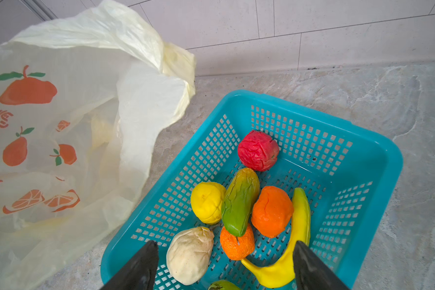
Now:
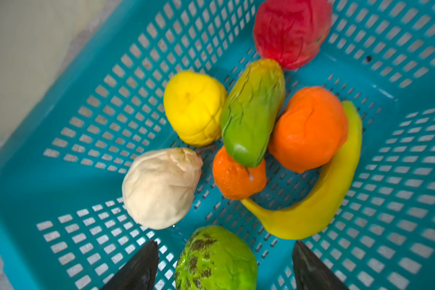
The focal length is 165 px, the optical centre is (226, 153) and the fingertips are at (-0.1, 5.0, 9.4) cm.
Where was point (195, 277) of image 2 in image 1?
out of view
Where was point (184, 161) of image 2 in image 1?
[202, 235]
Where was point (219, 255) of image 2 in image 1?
out of view
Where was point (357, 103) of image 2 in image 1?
[310, 186]
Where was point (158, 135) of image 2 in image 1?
[186, 218]
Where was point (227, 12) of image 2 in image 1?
[223, 146]
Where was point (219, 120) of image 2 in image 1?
[221, 208]
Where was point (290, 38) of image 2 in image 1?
[255, 160]
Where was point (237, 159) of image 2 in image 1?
[230, 232]
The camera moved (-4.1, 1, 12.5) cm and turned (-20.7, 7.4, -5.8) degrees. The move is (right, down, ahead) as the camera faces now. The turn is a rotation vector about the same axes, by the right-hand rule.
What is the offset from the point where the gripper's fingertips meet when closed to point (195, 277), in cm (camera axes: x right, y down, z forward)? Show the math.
In image 1: out of view, so can't triangulate
Estimated depth: about 11.9 cm
Right of the camera: about -2.2 cm
Down from the camera: about 8.3 cm
Offset = (right, down, depth) - fingertips = (-2.2, 8.3, 11.9) - (-0.1, 5.0, 9.4) = (-2.1, 3.3, 2.5) cm
Between the fingers? no
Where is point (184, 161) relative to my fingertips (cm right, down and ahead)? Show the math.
In image 1: (202, 235)
Lens distortion: small
With the camera's turn undone = (202, 235) rotated by (20.7, -7.4, 5.8) degrees = (178, 167)
Shift in x = 178 - 184 = -6 px, too small to triangulate
Estimated depth: about 15.3 cm
Right of the camera = (x - centre x) * depth / focal length = (184 - 226) * 15.3 / 165 = -3.9 cm
Down from the camera = (y - centre y) * depth / focal length = (161 - 153) * 15.3 / 165 = 0.7 cm
Offset = (right, down, depth) - fingertips = (-3.9, 0.7, 15.3) - (-0.1, 5.0, 9.4) = (-3.8, -4.3, 5.9) cm
Between the fingers? no
